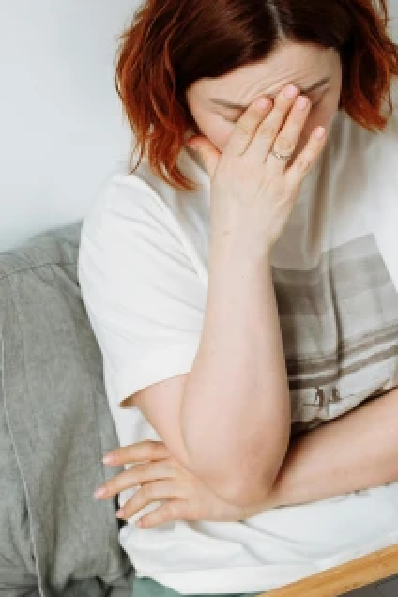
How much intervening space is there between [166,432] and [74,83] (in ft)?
1.47

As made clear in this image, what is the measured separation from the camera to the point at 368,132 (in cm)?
165

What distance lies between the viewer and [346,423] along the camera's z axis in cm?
159

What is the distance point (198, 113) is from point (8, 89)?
1.00 ft

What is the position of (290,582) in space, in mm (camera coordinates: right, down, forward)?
(93, 293, 1497)

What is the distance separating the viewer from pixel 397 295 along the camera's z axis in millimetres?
1628

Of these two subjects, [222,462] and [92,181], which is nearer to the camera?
[222,462]

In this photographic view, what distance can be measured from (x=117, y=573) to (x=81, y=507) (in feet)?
0.38

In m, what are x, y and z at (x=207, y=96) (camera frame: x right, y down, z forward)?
(0.01, -0.20, 1.47)

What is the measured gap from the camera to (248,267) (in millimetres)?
1451

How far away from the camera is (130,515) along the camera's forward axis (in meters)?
1.62

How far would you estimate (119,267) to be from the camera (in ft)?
5.09

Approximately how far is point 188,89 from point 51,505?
0.54 m

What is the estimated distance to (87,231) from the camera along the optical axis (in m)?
1.60

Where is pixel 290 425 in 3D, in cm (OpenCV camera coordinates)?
(10, 13, 155)

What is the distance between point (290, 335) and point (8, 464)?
0.37 meters

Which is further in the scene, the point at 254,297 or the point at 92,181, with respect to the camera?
the point at 92,181

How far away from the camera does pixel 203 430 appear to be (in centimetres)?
148

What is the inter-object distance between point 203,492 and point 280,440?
114 mm

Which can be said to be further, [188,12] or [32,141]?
[32,141]

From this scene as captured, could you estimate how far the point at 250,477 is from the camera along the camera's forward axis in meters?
1.51
